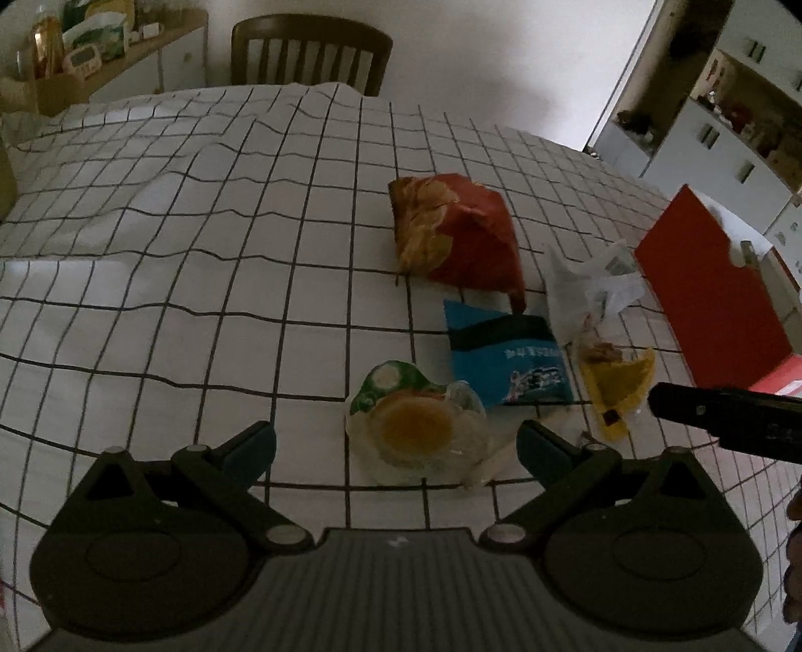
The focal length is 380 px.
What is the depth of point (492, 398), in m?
0.190
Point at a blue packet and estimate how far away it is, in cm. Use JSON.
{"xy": [511, 360], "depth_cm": 19.2}
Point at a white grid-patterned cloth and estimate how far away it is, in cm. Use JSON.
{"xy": [199, 252], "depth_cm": 22.5}
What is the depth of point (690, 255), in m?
0.276
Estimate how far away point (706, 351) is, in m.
0.255
